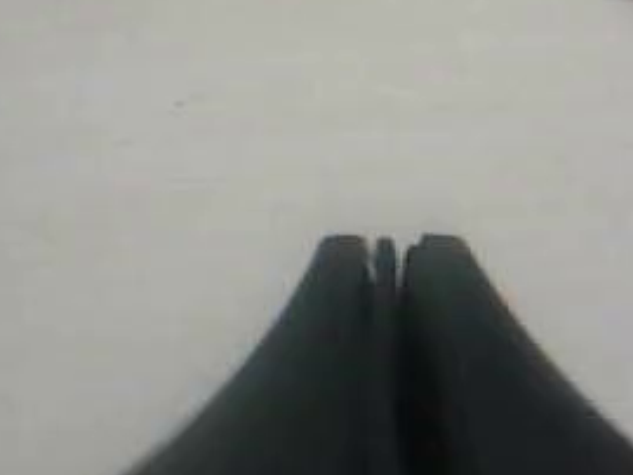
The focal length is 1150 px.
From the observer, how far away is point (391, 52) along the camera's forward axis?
1.636 ft

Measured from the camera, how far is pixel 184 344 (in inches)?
15.28

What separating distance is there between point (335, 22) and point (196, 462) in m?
0.465

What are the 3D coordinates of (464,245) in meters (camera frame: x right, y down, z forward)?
(0.052, 0.003, 0.410)

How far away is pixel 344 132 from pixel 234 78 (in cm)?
6.9

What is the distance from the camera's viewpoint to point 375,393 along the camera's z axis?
93mm

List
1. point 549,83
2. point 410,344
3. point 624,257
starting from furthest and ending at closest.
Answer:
point 549,83
point 624,257
point 410,344

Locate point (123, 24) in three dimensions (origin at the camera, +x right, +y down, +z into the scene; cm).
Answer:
(-9.2, -10.1, 55.1)

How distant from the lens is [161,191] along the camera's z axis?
45.0cm

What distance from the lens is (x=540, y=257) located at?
390 mm

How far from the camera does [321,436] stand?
0.080 metres

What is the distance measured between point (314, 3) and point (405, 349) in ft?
1.481

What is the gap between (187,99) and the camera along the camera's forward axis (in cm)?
49.6

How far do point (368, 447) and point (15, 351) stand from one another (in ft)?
1.098

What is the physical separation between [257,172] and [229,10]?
5.12 inches

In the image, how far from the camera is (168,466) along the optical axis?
0.249 ft

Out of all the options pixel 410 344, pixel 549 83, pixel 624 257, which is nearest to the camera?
pixel 410 344

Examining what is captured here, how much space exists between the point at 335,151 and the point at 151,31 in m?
0.139

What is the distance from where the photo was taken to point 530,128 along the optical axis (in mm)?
445

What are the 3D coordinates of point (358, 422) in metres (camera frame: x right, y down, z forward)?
(0.003, 0.013, 0.084)

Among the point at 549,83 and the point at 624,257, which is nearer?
the point at 624,257

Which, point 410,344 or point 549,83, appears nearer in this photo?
point 410,344
